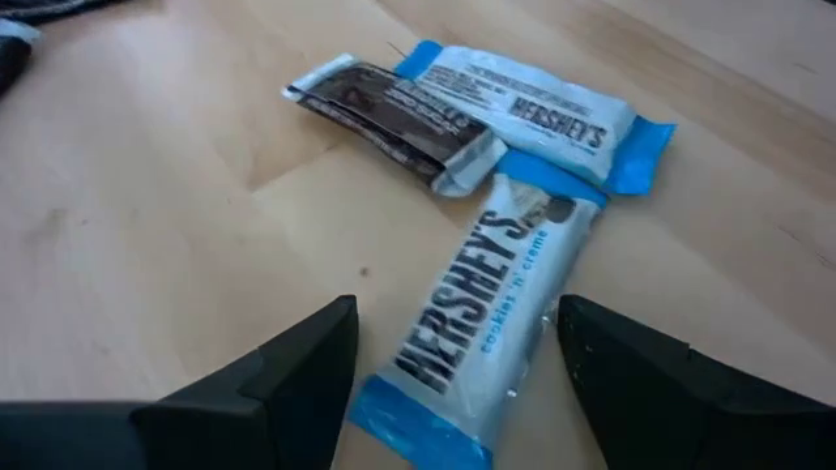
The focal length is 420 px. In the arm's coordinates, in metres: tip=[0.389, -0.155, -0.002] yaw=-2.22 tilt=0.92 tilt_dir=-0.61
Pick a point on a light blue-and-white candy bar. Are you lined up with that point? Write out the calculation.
Light blue-and-white candy bar: pixel (487, 295)
Where the gripper would land if lowered straight down: (460, 312)
Gap right in the picture ≈ 0.006 m
Gap up in the picture ≈ 0.002 m
Picture right, in the arm's axes = (cos(yaw), sin(yaw)) = (cos(-2.22), sin(-2.22)) = (-0.605, -0.797)
Picture up, in the arm's axes = (-sin(yaw), cos(yaw)) = (0.797, -0.605)
Move = gap right × picture right + gap up × picture up = 0.006 × (-0.605, -0.797) + 0.002 × (0.797, -0.605) = (-0.002, -0.006) m
Goal = tip + move = (0.389, -0.155) + (-0.002, -0.006) = (0.387, -0.161) m
Length of the move = √((-0.002)² + (-0.006)²) = 0.006 m
Lined up (within 0.02 m)? 0.006 < 0.02, so yes
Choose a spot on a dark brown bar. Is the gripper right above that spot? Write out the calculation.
Dark brown bar: pixel (391, 111)
Where the gripper would land if lowered straight down: (460, 312)
Gap right in the picture ≈ -0.019 m
Gap up in the picture ≈ 0.063 m
Picture right, in the arm's axes = (cos(yaw), sin(yaw)) = (cos(-2.22), sin(-2.22)) = (-0.605, -0.797)
Picture up, in the arm's axes = (-sin(yaw), cos(yaw)) = (0.797, -0.605)
Move = gap right × picture right + gap up × picture up = -0.019 × (-0.605, -0.797) + 0.063 × (0.797, -0.605) = (0.062, -0.023) m
Goal = tip + move = (0.389, -0.155) + (0.062, -0.023) = (0.451, -0.178) m
Length of the move = √(0.062² + (-0.023)²) = 0.066 m
Lined up (within 0.02 m)? 0.066 ≥ 0.02, so no
